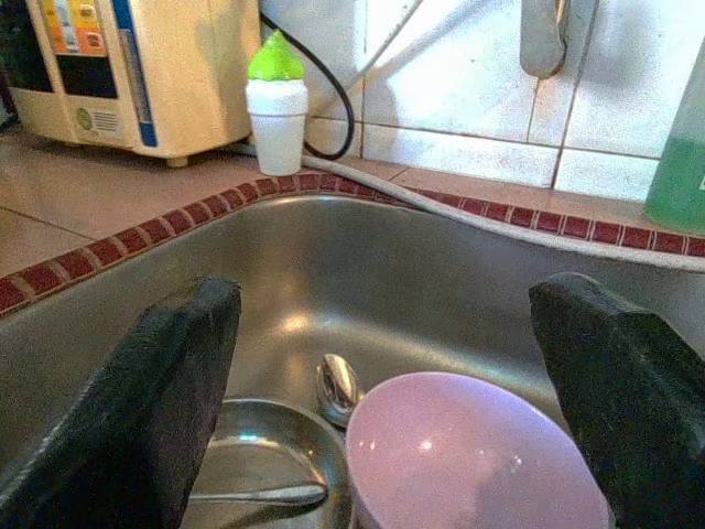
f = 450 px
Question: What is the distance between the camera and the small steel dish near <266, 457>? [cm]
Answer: 29.9

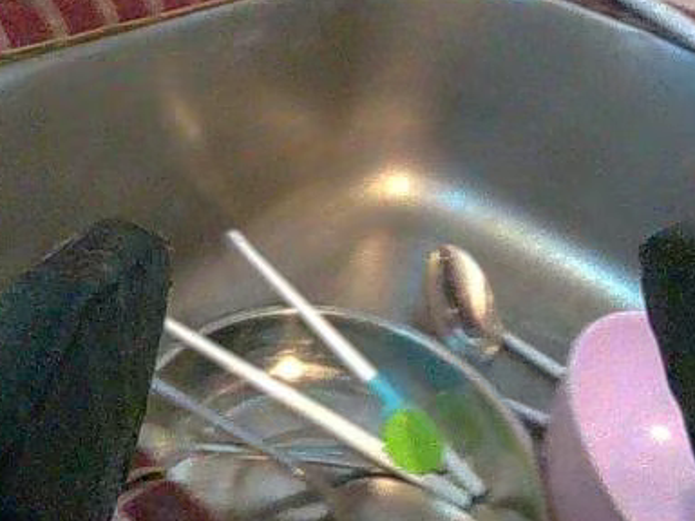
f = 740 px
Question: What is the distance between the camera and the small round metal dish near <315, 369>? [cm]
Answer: 30.5

